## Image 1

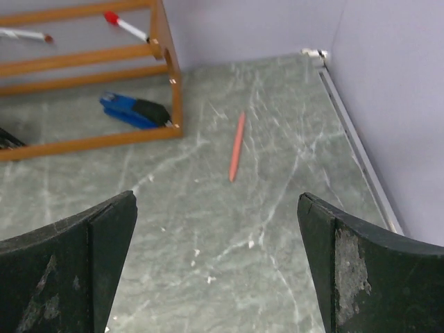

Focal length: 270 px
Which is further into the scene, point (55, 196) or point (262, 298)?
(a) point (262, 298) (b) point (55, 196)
b
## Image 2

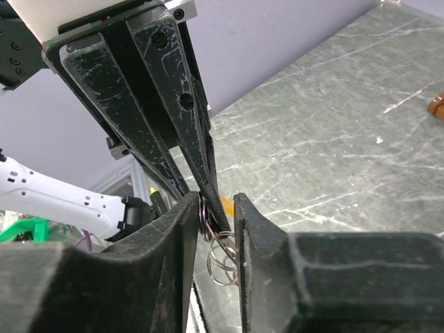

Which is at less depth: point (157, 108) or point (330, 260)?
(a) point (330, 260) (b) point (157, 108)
a
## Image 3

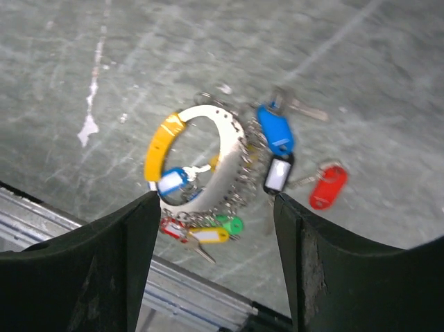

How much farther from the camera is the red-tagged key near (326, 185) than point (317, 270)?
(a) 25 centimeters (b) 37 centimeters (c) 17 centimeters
c
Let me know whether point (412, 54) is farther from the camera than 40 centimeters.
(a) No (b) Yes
a
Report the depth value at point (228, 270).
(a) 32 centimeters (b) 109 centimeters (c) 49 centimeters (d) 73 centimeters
a
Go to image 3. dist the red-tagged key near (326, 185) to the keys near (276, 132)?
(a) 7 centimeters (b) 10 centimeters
a
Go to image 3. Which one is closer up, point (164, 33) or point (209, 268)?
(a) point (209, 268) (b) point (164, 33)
b
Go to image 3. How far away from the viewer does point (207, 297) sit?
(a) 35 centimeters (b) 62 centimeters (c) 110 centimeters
a
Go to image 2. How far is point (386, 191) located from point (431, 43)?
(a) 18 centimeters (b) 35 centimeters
b
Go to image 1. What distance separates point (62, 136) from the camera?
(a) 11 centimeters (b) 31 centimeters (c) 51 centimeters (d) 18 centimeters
c
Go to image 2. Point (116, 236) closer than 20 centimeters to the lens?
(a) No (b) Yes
a
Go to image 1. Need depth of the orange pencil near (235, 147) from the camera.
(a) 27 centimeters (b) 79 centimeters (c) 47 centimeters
c
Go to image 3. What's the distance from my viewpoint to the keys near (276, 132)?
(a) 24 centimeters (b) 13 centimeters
a
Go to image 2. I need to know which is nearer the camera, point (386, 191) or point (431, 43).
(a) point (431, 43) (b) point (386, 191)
b
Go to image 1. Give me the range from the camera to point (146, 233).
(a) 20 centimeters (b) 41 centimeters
b
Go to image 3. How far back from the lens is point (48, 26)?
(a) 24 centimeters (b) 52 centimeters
a
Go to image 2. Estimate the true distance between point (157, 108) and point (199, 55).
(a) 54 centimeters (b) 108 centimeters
a
